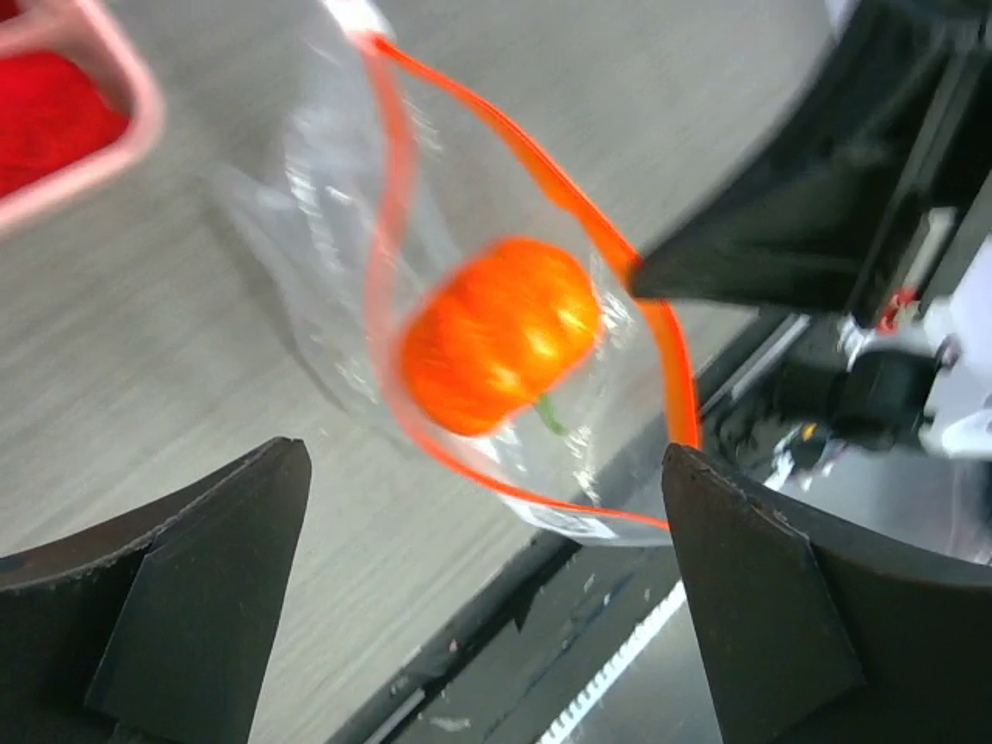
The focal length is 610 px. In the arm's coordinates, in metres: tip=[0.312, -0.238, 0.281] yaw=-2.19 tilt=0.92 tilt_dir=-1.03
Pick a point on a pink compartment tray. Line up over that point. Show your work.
Pink compartment tray: pixel (78, 30)
Where the gripper would land: (289, 383)
Error right in the picture ≈ -0.098 m
Error up in the picture ≈ 0.160 m
Picture right, in the arm's axes = (cos(yaw), sin(yaw)) = (cos(-2.19), sin(-2.19)) = (-0.580, -0.814)
Picture up, in the arm's axes = (-sin(yaw), cos(yaw)) = (0.814, -0.580)
Move = error right · picture right + error up · picture up = -0.098 · (-0.580, -0.814) + 0.160 · (0.814, -0.580) = (0.187, -0.013) m
Goal = tip + move = (0.312, -0.238) + (0.187, -0.013) = (0.499, -0.251) m
Distance to move = √(0.187² + (-0.013)²) = 0.187 m
Lined up before the move (within 0.02 m)? 0.187 ≥ 0.02, so no
